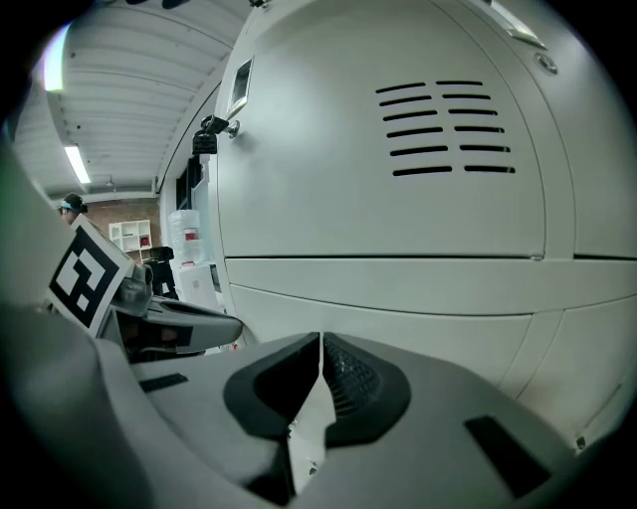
**Give a pixel on a locker door, and its distance along the optical axis in centimeters. Answer 'None' if you can't see it.**
(398, 150), 6.2 cm

